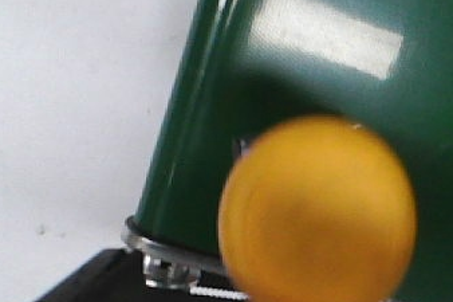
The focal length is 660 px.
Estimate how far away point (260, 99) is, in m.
0.19
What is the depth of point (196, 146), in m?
0.19
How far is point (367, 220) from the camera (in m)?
0.14
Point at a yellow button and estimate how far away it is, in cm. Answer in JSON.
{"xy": [318, 220], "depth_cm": 13.9}
